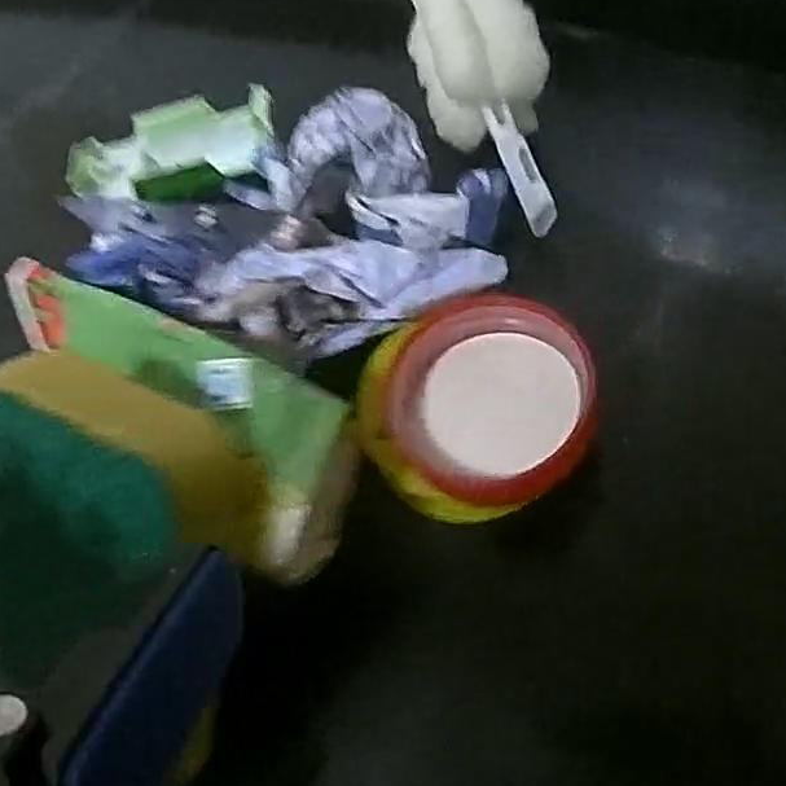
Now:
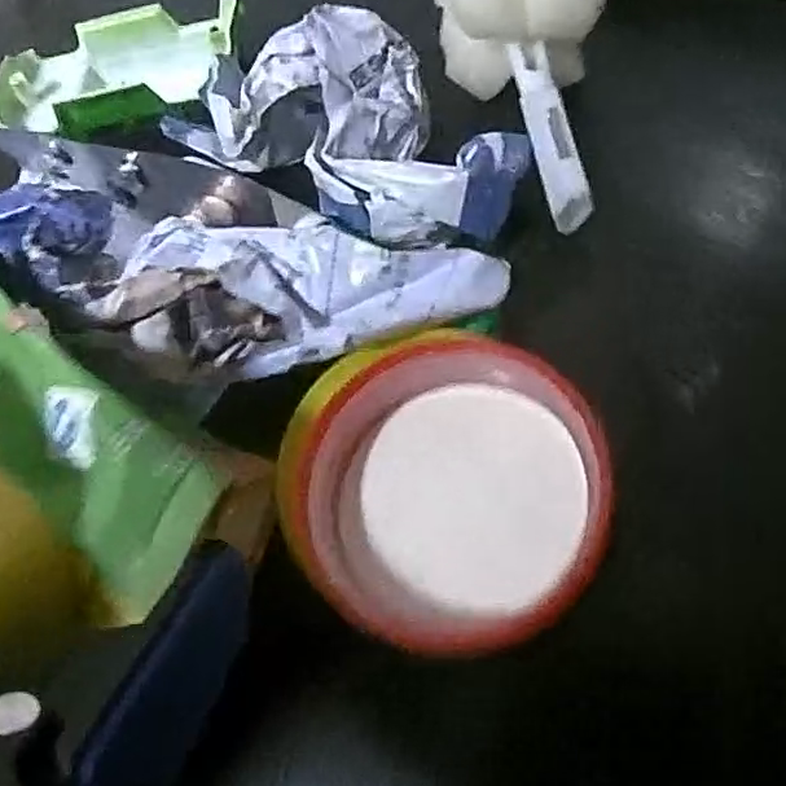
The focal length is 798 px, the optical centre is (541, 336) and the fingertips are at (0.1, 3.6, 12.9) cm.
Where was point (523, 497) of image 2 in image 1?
[537, 395]
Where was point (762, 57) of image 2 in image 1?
[674, 99]
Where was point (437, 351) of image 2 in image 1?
[466, 308]
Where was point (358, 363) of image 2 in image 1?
[407, 330]
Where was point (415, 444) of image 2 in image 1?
[457, 378]
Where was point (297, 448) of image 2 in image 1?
[372, 394]
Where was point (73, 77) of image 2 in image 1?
[132, 160]
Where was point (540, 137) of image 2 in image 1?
[514, 169]
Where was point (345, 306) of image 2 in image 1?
[395, 293]
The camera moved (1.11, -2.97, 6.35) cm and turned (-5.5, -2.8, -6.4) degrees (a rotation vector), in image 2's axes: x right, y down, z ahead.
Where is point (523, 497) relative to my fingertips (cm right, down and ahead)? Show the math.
In image 1: (537, 395)
Lens distortion: small
Without the rotation = (537, 395) rotated by (5.5, 2.8, 6.4) degrees = (574, 320)
Shift in y = 320 - 497 = -177 px
Pixels from centre = 320 - 336 = -16 px
Depth = (focal length * move down - pixels from centre * move ahead) / shift = (798 * (-2.97) - (-16) * 6.35) / (-177) = (-2370.06 - (-101.6)) / (-177) = -2268.46 / (-177) = 12.8 cm
Right of the camera = (x - centre x) * depth / focal length = (523 - 541) * 12.8 / 798 = -0.3 cm
Down from the camera = (y - centre y) * depth / focal length = (497 - 336) * 12.8 / 798 = 2.6 cm
Offset = (right, down, depth) - fingertips = (-0.3, 2.6, 12.8) - (0.1, 3.6, 12.9) = (-0.4, -1.0, -0.1) cm
Between the fingers? maybe
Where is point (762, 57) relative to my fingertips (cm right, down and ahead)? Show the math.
In image 1: (674, 99)
Lens distortion: too large to triangulate
Depth: about 19.9 cm
Right of the camera: about 5.9 cm
Down from the camera: about -7.5 cm
Offset = (right, down, depth) - fingertips = (5.9, -7.5, 19.9) - (0.1, 3.6, 12.9) = (5.8, -11.1, 7.0) cm
Between the fingers? no
